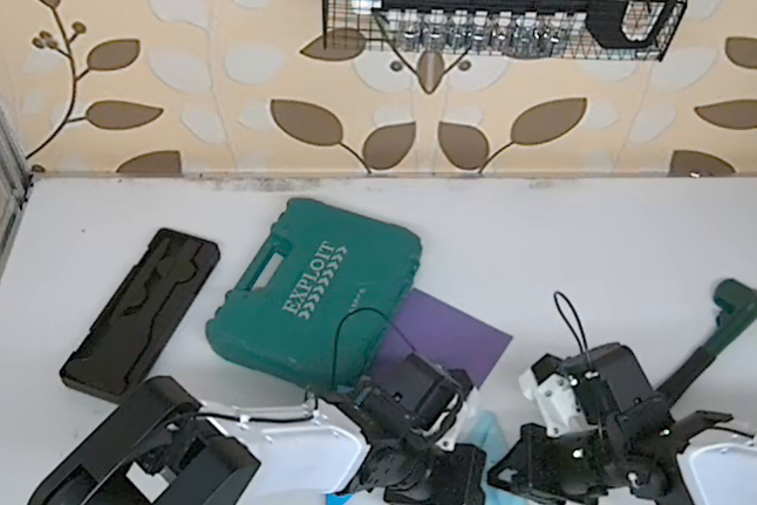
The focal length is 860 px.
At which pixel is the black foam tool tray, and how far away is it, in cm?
(125, 343), 103.7 cm
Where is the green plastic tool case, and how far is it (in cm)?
(319, 301), 103.0 cm
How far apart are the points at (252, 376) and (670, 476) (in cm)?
49.5
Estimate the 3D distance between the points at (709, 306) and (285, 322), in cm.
53.2
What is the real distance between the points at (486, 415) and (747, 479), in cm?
40.8
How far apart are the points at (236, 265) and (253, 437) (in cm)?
59.3
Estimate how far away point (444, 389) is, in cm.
78.1
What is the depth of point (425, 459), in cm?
80.9
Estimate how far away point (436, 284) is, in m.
1.128
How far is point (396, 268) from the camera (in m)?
1.071
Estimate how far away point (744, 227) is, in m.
1.185
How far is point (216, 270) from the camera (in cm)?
112.9
